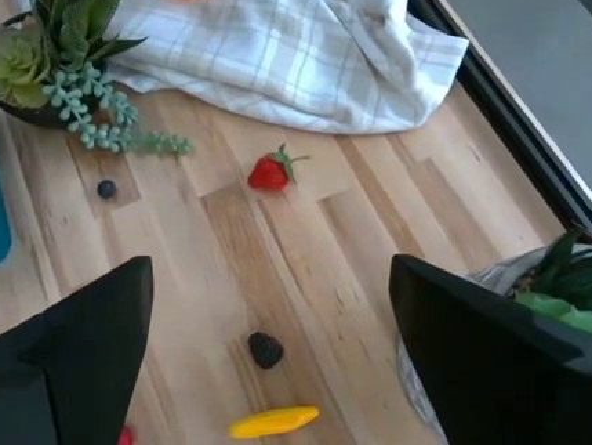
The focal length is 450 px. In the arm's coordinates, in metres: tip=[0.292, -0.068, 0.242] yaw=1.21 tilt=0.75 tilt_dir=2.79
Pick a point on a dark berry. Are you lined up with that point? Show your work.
Dark berry: pixel (264, 347)
Going straight down, the gripper lands at: (253, 348)
Error right in the image: about 0.008 m
Error up in the image: about 0.001 m
Image right, in the arm's axes = (cos(yaw), sin(yaw)) = (cos(1.21), sin(1.21)) = (0.353, 0.936)
Image up, in the arm's axes = (-sin(yaw), cos(yaw)) = (-0.936, 0.353)
Move = error right * image right + error up * image up = 0.008 * (0.353, 0.936) + 0.001 * (-0.936, 0.353) = (0.002, 0.008) m
Goal = tip + move = (0.292, -0.068) + (0.002, 0.008) = (0.294, -0.060) m
Distance to move = sqrt(0.002^2 + 0.008^2) = 0.008 m
Lined up (within 0.02 m)? 0.008 < 0.02, so yes
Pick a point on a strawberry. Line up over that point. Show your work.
Strawberry: pixel (271, 176)
Going straight down, the gripper lands at: (253, 348)
Error right in the image: about 0.016 m
Error up in the image: about 0.134 m
Image right, in the arm's axes = (cos(yaw), sin(yaw)) = (cos(1.21), sin(1.21)) = (0.353, 0.936)
Image up, in the arm's axes = (-sin(yaw), cos(yaw)) = (-0.936, 0.353)
Move = error right * image right + error up * image up = 0.016 * (0.353, 0.936) + 0.134 * (-0.936, 0.353) = (-0.120, 0.062) m
Goal = tip + move = (0.292, -0.068) + (-0.120, 0.062) = (0.172, -0.006) m
Distance to move = sqrt((-0.120)^2 + 0.062^2) = 0.135 m
Lined up before the move (within 0.02 m)? 0.135 >= 0.02, so no
